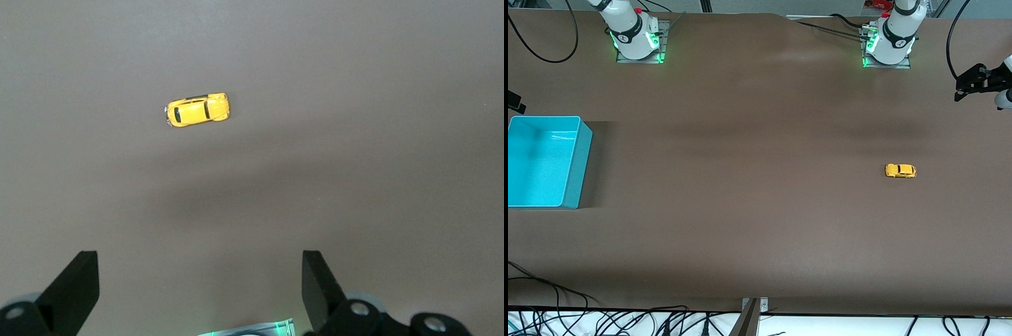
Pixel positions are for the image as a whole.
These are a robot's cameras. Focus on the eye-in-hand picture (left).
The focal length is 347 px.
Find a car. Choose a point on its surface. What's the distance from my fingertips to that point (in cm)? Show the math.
Where the fingertips would meet: at (201, 256), depth ≈ 16.4 cm
Car: at (197, 109), depth ≈ 57.9 cm
Forward = object depth − fingertip depth = 57.9 − 16.4 = 41.5 cm
Right of the fingertips ≈ -3.4 cm
Down from the fingertips ≈ -8.9 cm
Straight-line distance = √(forward² + right² + down²) = √(41.5² + (-3.4)² + (-8.9)²) = 42.6 cm
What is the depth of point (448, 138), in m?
0.623
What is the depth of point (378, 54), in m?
0.592
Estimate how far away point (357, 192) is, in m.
0.639
